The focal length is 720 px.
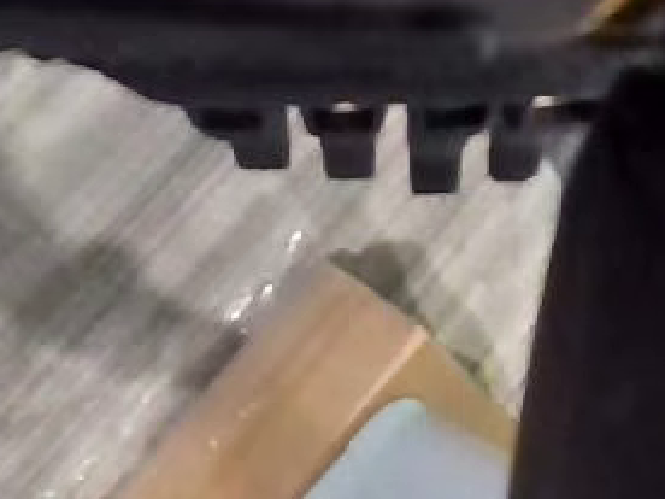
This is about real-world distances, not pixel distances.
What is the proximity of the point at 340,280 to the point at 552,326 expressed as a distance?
735mm

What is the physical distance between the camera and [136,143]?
0.760 meters

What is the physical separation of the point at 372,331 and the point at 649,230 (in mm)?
682

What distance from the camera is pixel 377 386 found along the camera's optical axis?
0.677 meters

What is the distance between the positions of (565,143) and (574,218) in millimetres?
63

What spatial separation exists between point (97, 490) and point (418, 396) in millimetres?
422

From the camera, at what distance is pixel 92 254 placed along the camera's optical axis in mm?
786

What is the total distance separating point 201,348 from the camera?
0.884 metres

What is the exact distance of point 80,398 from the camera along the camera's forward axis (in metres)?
0.850

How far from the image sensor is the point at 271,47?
0.061 meters

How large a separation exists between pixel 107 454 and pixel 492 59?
872 millimetres

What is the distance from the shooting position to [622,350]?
0.170 feet

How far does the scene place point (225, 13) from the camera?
0.056 metres

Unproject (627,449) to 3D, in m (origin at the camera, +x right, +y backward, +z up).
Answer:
(0.022, -0.052, -0.015)

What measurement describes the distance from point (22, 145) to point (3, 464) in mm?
363

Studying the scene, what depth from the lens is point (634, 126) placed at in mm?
51

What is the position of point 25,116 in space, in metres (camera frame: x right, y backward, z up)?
(-0.288, -0.698, 0.125)

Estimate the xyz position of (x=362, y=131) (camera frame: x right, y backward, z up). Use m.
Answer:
(0.006, -0.148, 0.024)
